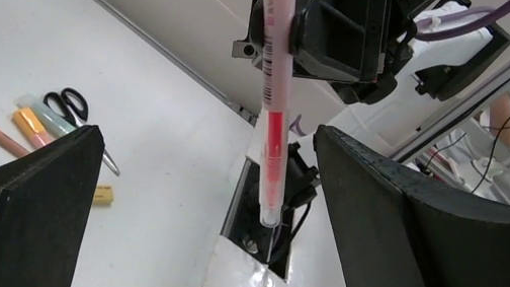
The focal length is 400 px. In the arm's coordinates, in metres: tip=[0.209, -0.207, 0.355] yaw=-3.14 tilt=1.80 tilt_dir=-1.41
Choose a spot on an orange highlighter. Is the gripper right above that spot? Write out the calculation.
Orange highlighter: pixel (23, 118)
Spot straight below the gripper: (208, 132)
Error right in the image ≈ -0.088 m
Error up in the image ≈ 0.289 m
Image right, in the arm's axes = (cos(yaw), sin(yaw)) = (cos(-3.14), sin(-3.14)) = (-1.000, -0.002)
Image up, in the arm's axes = (-sin(yaw), cos(yaw)) = (0.002, -1.000)
Move = error right × image right + error up × image up = -0.088 × (-1.000, -0.002) + 0.289 × (0.002, -1.000) = (0.089, -0.289) m
Target = tip + move = (0.209, -0.207) + (0.089, -0.289) = (0.298, -0.496) m
Distance to move = √(0.089² + (-0.289)²) = 0.302 m
Lined up (within 0.02 m)? 0.302 ≥ 0.02, so no
